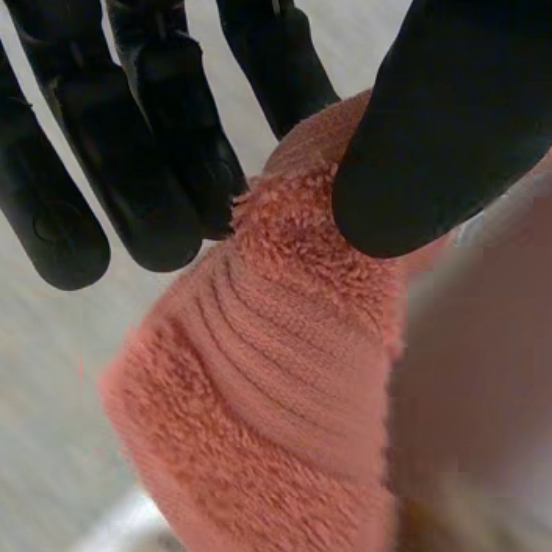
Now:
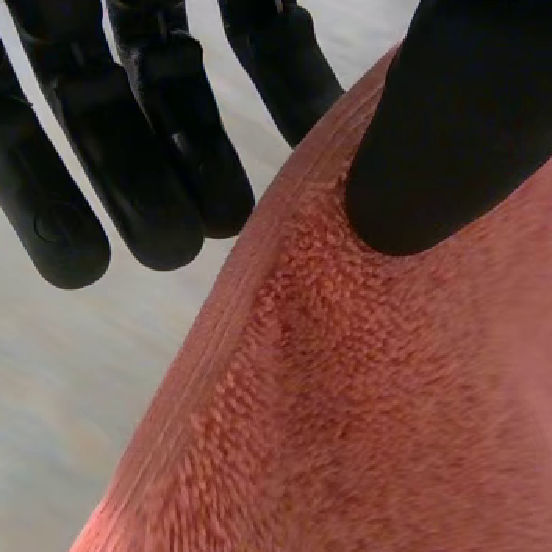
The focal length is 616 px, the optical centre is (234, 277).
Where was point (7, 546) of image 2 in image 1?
out of view
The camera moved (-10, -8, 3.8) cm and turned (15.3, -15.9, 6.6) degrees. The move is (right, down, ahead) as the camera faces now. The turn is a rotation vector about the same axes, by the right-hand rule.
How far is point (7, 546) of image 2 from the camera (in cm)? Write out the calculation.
Match in image 1: out of view, so can't triangulate
Estimated depth ≈ 50.4 cm
